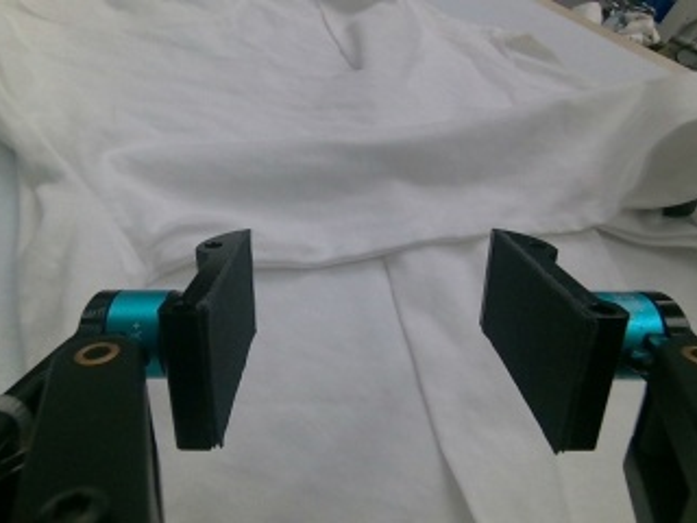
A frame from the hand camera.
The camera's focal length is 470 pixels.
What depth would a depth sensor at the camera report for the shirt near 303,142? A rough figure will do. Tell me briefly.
26 centimetres, roughly.
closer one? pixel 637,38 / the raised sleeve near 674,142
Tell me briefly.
The raised sleeve near 674,142.
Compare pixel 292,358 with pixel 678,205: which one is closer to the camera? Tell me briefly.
Pixel 292,358, I think.
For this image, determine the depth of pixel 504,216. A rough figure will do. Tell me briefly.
Around 26 centimetres.
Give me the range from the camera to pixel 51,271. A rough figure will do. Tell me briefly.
Around 17 centimetres.
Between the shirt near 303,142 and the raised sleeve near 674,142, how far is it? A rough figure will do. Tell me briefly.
roughly 20 centimetres
